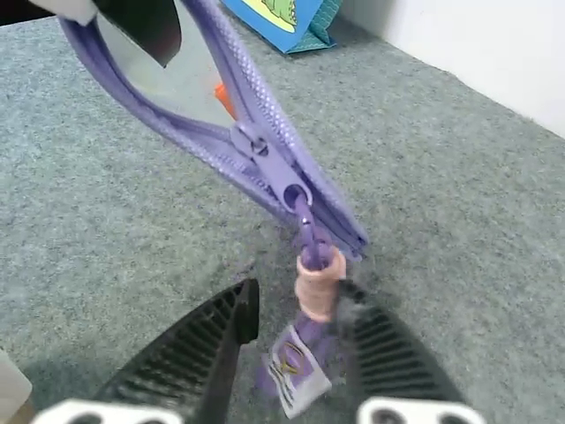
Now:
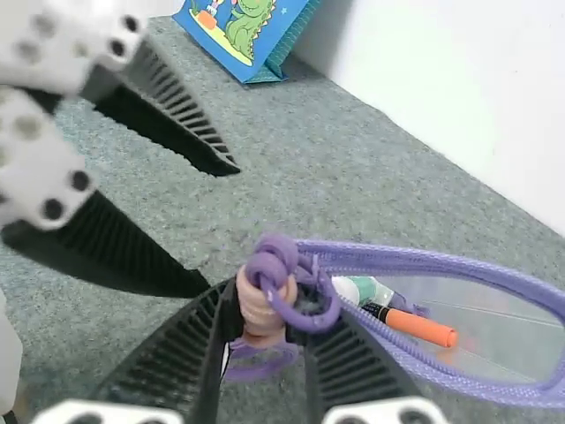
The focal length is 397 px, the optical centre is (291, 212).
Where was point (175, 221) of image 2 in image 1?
[213, 218]
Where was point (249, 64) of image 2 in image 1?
[291, 30]
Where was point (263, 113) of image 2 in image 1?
[310, 86]
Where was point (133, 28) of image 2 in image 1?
out of view
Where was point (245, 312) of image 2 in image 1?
moved
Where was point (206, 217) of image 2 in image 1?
[249, 212]
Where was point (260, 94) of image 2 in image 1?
[306, 64]
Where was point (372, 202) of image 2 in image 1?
[448, 183]
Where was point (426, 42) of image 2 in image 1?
out of view
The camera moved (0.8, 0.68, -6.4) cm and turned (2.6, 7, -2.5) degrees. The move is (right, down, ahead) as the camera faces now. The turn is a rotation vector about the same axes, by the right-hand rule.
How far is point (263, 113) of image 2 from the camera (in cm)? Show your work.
In image 1: (310, 86)
Lens distortion: small
With the camera's turn undone = (310, 86) rotated by (-2.6, -7, 2.5) degrees = (267, 105)
Shift in y = 105 - 113 = -8 px, too small to triangulate
Depth by eye ~ 51.7 cm
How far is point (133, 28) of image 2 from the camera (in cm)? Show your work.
In image 1: out of view, so can't triangulate
Depth by eye ~ 13.0 cm
